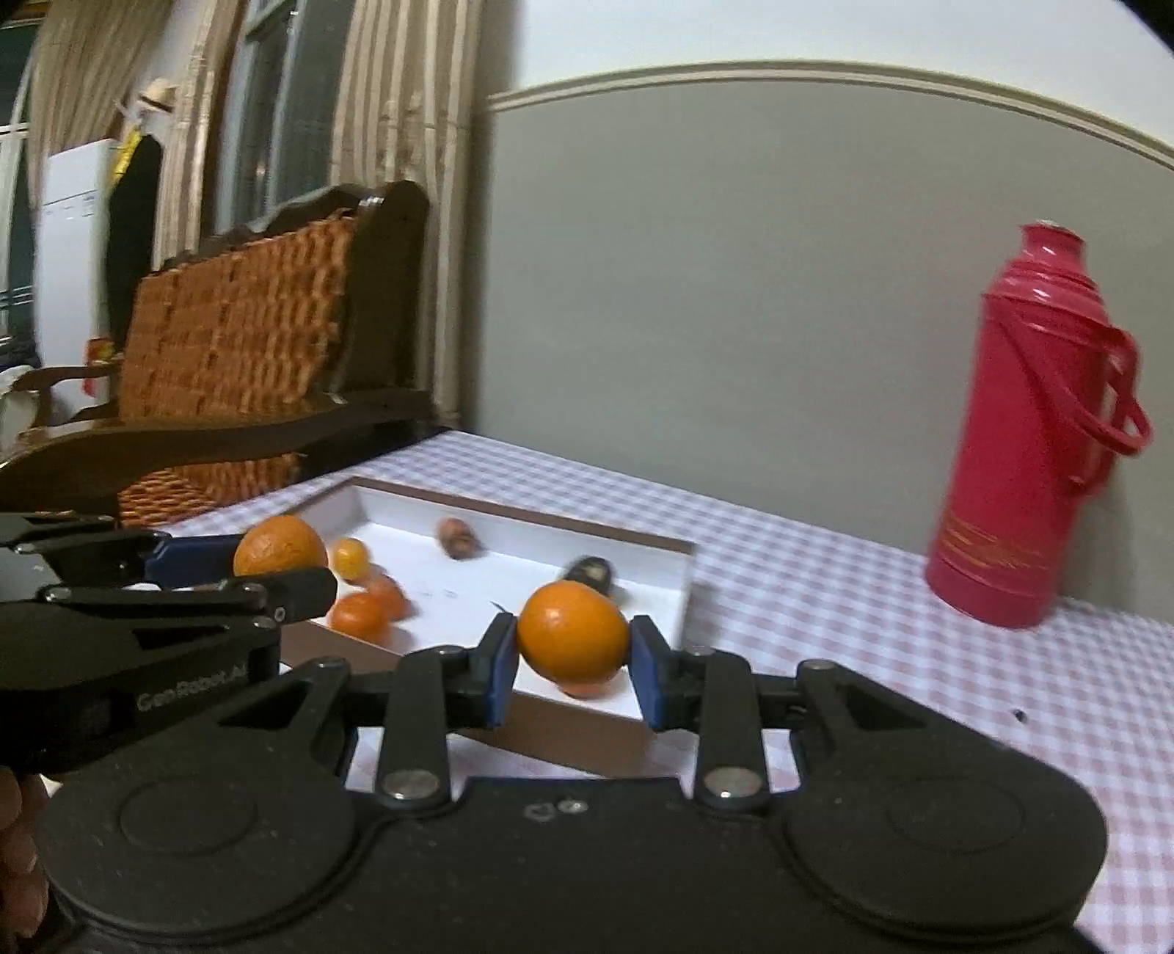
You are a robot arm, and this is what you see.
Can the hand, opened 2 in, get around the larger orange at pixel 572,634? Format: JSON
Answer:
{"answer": true}
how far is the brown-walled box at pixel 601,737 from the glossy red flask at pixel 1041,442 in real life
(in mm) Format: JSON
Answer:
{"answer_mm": 416}
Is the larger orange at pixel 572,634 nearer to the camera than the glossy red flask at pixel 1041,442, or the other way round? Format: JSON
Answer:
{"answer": "larger orange"}
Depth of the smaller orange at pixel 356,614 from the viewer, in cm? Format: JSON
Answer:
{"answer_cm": 31.6}
